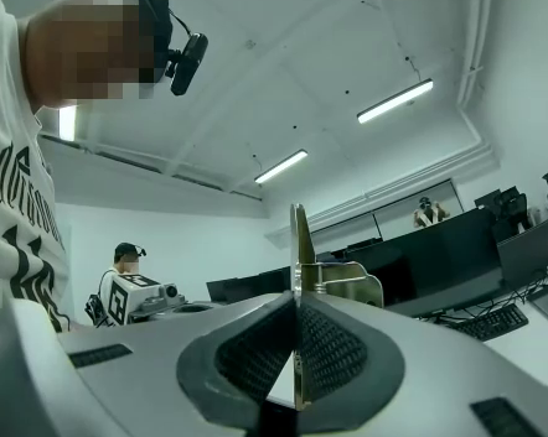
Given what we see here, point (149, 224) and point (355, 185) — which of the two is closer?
point (149, 224)

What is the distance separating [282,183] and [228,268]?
2568 mm

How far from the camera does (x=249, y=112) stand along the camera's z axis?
2.642 meters

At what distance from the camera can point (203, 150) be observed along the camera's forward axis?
332.3 centimetres

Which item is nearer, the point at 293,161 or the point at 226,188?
the point at 293,161

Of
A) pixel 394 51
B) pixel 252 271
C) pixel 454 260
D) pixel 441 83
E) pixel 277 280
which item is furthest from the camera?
pixel 252 271

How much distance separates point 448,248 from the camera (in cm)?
56.0

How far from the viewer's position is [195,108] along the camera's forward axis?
2363 mm

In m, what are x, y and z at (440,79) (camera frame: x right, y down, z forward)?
(2.918, -2.426, 1.999)

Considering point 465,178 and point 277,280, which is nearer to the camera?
point 277,280

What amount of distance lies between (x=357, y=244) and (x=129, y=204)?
14.388ft

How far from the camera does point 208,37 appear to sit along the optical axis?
1.445 meters

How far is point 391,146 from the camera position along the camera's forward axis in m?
3.241

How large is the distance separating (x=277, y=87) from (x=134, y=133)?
237.1 centimetres

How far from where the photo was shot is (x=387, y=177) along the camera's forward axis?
3363 millimetres

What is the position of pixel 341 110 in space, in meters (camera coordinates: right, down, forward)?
(1.156, -1.879, 2.795)

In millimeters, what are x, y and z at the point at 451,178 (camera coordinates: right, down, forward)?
(3459, -706, 2656)

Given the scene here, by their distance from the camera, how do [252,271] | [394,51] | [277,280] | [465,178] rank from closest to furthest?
[277,280] → [394,51] → [465,178] → [252,271]

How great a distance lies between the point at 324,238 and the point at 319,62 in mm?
3718

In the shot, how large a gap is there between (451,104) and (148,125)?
18.253ft

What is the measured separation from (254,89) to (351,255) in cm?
252.4

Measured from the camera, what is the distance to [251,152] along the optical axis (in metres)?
3.664

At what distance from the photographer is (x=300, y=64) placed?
1937mm
